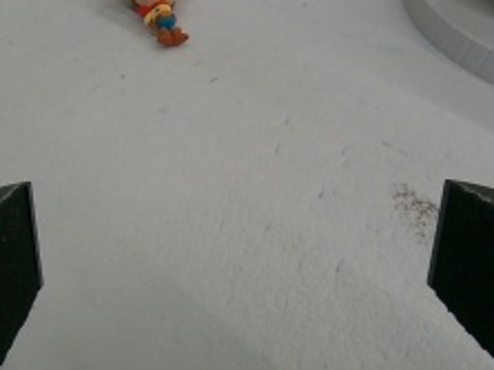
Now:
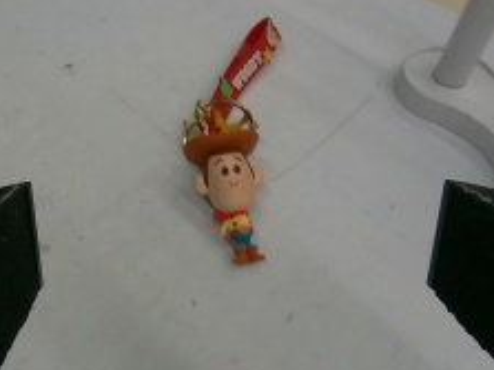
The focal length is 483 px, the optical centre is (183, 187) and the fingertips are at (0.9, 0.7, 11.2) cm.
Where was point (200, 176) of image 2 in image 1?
out of view
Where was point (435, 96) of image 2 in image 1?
out of view
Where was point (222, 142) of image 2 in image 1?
out of view
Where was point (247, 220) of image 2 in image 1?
[169, 8]
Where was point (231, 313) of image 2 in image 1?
[158, 79]
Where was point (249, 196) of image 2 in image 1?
out of view
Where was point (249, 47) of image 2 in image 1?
out of view
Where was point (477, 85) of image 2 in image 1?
out of view
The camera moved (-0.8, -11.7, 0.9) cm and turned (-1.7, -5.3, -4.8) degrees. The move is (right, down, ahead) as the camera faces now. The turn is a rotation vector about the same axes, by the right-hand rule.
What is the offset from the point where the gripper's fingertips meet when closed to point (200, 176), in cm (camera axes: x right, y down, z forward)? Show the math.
Match in image 1: out of view, so can't triangulate
Depth ~ 25.2 cm
Right of the camera = (x - centre x) * depth / focal length = (200 - 183) * 25.2 / 483 = 0.9 cm
Down from the camera = (y - centre y) * depth / focal length = (176 - 187) * 25.2 / 483 = -0.6 cm
Offset = (right, down, depth) - fingertips = (0.9, -0.6, 25.2) - (0.9, 0.7, 11.2) = (0.0, -1.3, 14.0) cm
Would closing now pinch that exact spot? no
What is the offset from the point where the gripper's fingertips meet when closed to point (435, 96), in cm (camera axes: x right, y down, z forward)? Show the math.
Match in image 1: out of view, so can't triangulate
Depth ~ 29.0 cm
Right of the camera = (x - centre x) * depth / focal length = (435 - 183) * 29.0 / 483 = 15.1 cm
Down from the camera = (y - centre y) * depth / focal length = (96 - 187) * 29.0 / 483 = -5.5 cm
Offset = (right, down, depth) - fingertips = (15.1, -5.5, 29.0) - (0.9, 0.7, 11.2) = (14.2, -6.2, 17.8) cm
Would closing now pinch that exact spot? no
